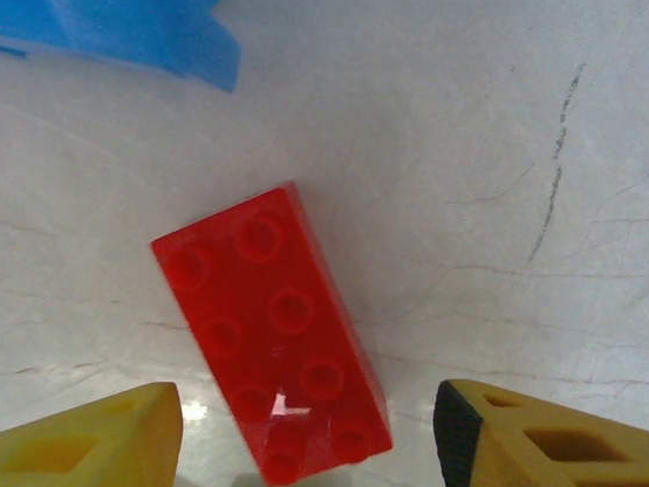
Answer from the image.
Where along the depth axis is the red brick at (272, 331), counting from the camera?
9.6 cm
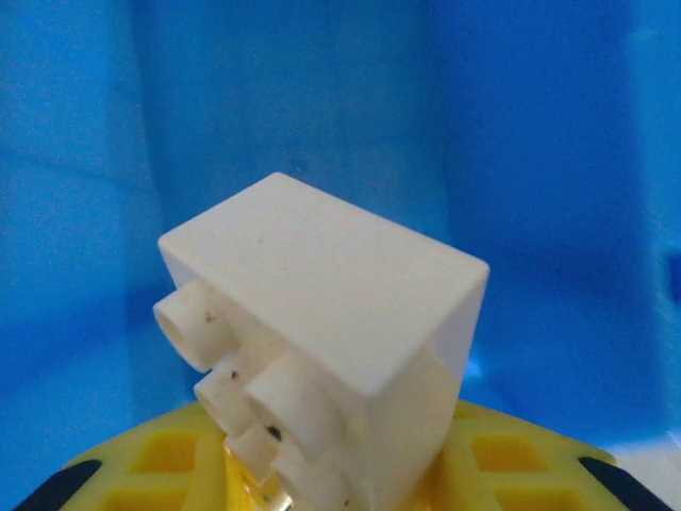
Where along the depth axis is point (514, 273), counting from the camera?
13.5 cm
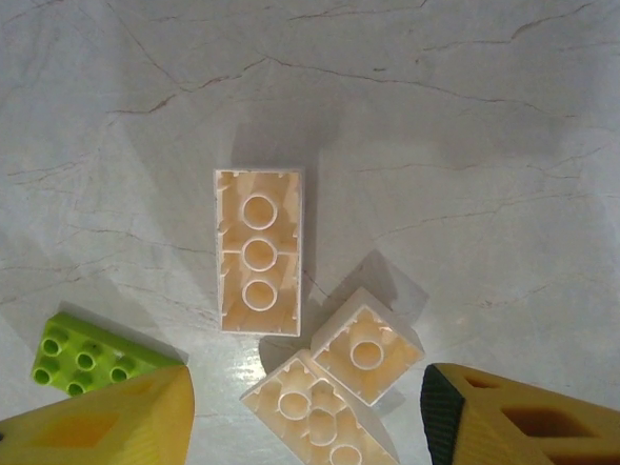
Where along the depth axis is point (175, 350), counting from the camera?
18.8 cm
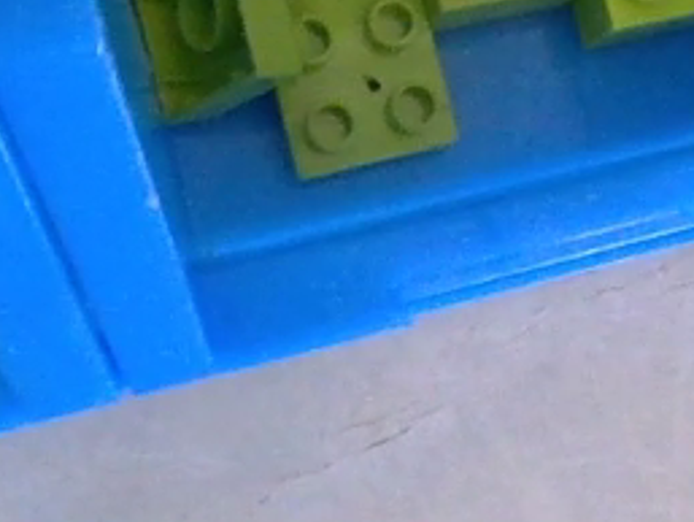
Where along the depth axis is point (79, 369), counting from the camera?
14.4 cm
